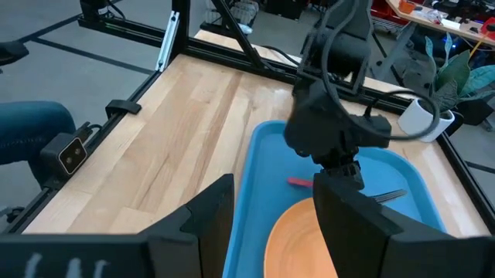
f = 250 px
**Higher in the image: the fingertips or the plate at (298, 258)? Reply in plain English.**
In the image, the fingertips appear higher than the plate at (298, 258).

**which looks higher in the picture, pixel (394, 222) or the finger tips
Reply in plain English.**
The finger tips are higher in the picture.

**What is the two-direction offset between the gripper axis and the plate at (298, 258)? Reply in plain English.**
5.5 cm right and 21.2 cm down to line up with the plate at (298, 258).

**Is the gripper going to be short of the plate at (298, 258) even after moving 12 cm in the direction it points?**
Yep.

